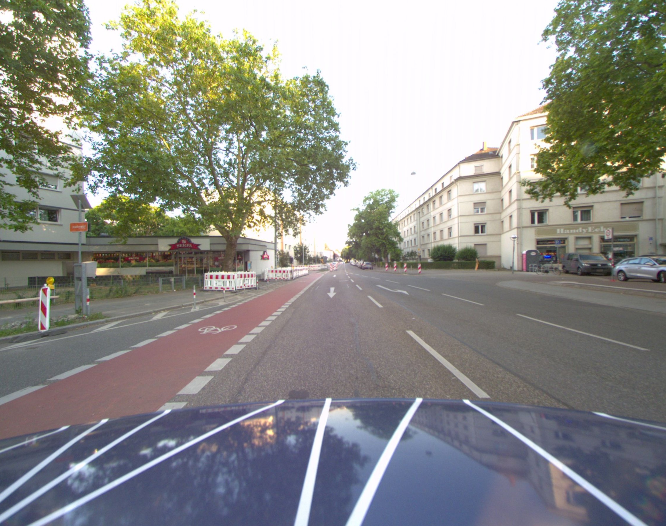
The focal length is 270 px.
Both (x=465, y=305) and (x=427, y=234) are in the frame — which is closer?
(x=465, y=305)

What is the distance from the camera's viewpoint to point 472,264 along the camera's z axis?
32.4m

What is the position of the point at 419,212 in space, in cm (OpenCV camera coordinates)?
(1998, -1168, 6253)

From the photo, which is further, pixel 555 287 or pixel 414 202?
pixel 414 202

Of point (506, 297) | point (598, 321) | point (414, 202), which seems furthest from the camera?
point (414, 202)

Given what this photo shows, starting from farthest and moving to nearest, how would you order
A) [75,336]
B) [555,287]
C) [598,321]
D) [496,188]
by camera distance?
[496,188] > [555,287] > [598,321] > [75,336]

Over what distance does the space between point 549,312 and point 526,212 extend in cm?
2594

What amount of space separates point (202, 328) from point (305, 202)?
45.4 feet

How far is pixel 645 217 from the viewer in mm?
25720

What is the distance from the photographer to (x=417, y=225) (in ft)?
208

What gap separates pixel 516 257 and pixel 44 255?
4509cm

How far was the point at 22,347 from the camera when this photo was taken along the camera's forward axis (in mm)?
5840

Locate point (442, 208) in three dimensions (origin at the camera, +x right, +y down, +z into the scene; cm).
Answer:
(1907, -949, 4680)

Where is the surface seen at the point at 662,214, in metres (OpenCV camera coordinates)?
(30.54, -4.46, 25.35)

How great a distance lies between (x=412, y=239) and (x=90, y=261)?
61.7 m

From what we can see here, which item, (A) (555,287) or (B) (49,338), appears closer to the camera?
(B) (49,338)

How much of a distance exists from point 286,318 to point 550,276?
23.5 metres

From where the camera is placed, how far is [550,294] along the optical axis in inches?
488

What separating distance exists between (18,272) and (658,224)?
178 feet

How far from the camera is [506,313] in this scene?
27.4 ft

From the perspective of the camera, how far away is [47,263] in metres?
21.1

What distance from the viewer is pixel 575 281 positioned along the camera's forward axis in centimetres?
1664

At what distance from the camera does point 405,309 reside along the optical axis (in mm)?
9001
